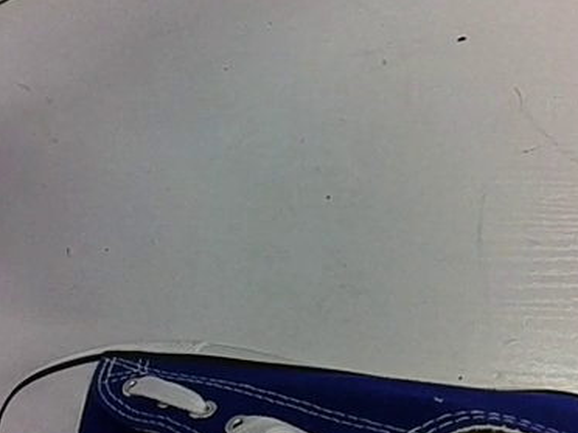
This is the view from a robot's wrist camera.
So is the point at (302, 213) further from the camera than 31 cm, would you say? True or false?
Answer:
False
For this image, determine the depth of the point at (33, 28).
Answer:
About 0.368 m
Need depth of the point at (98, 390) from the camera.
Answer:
About 0.181 m
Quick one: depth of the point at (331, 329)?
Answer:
About 0.217 m
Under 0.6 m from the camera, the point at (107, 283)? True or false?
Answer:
True
